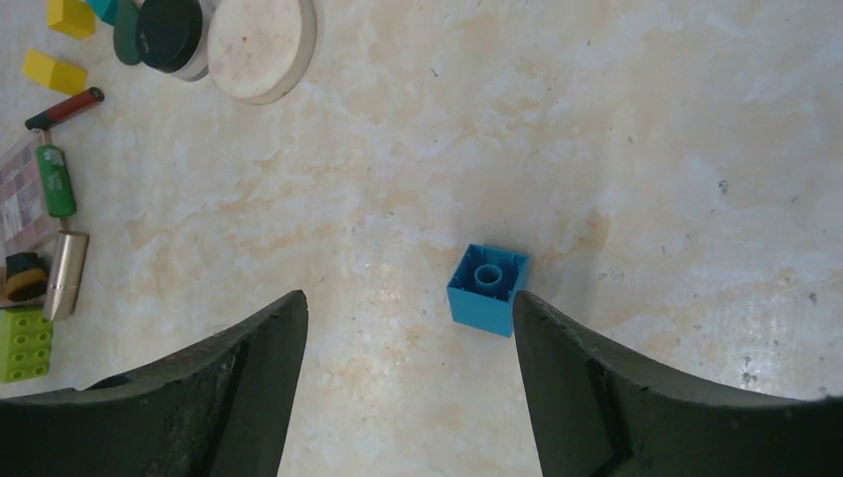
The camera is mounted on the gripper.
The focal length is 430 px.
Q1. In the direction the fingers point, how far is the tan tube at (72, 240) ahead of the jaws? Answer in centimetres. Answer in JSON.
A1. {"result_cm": 16.0}

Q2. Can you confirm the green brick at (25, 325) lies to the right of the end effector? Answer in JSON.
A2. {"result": false}

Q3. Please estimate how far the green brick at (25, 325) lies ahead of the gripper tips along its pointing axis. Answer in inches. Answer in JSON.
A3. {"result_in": 4.3}

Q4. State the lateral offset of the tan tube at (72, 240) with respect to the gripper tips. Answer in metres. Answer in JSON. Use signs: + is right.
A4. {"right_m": -0.302}

